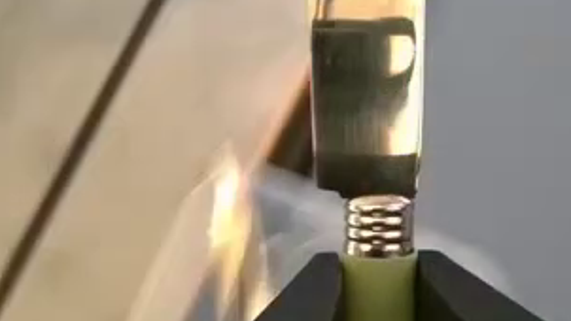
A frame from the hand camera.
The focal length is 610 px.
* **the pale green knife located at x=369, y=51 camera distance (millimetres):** 95
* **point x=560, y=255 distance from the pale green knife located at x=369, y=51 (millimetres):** 205
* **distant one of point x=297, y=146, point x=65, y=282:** point x=65, y=282
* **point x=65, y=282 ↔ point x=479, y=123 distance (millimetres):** 1566
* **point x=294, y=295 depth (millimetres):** 86
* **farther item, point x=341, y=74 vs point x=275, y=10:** point x=275, y=10
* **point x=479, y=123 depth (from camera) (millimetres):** 297
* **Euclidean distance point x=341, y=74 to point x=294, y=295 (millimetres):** 35
